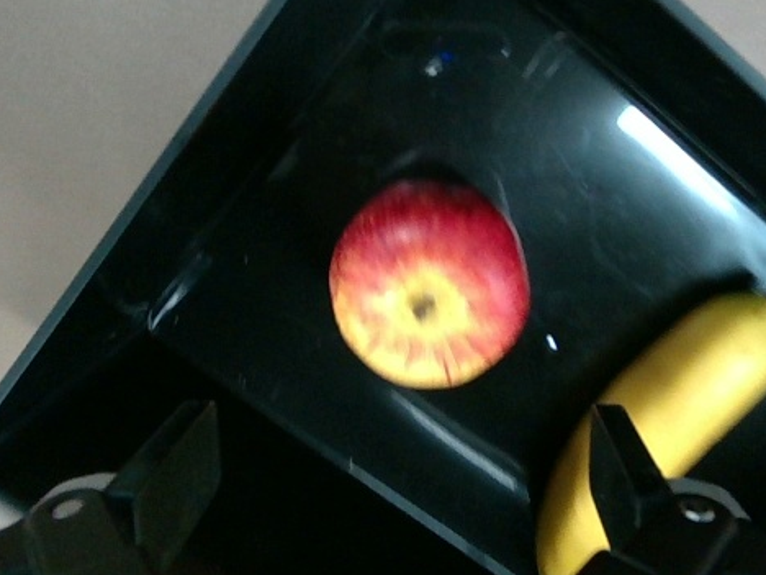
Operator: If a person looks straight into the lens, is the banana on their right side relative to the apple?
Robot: no
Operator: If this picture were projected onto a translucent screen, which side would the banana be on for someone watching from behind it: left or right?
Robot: left
